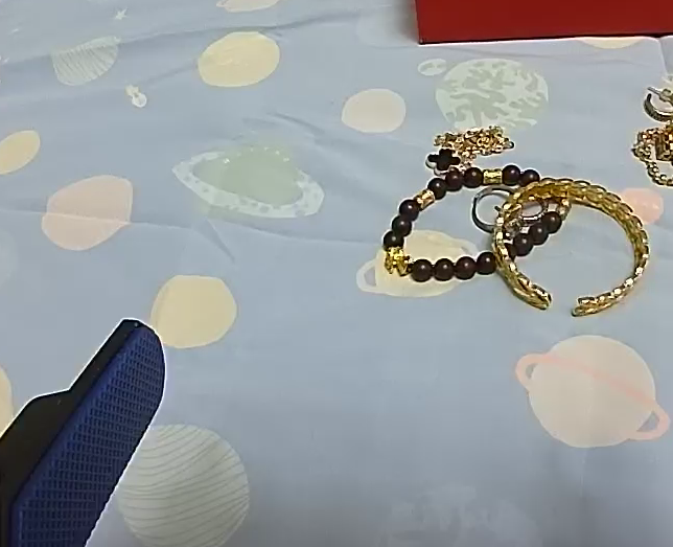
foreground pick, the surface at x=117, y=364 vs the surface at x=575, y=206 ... the surface at x=117, y=364
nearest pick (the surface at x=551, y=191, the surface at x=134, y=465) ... the surface at x=134, y=465
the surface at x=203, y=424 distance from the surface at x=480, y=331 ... 0.101 metres
